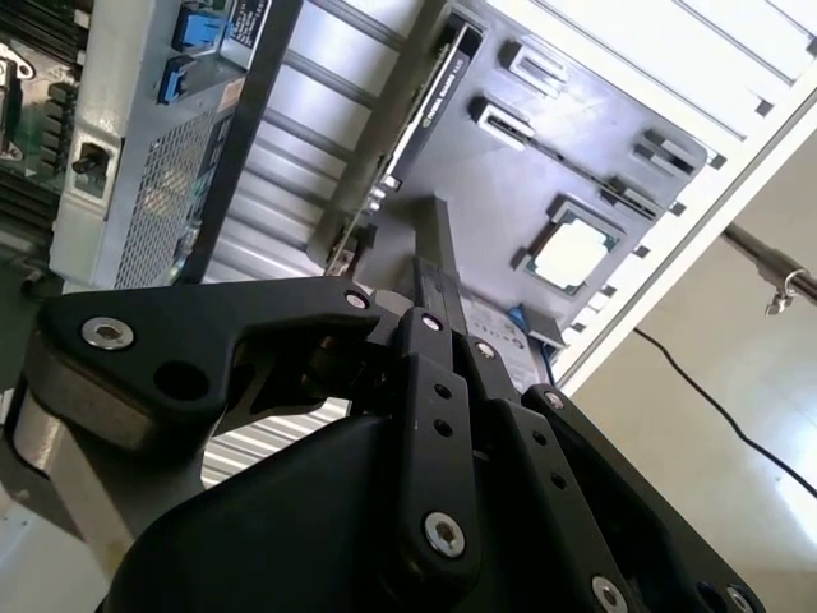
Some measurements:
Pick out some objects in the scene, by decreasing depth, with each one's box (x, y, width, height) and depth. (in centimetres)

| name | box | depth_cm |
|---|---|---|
| metal pole | [723, 223, 94, 92] | 49.1 |
| gray metal plate | [356, 8, 350, 316] | 35.8 |

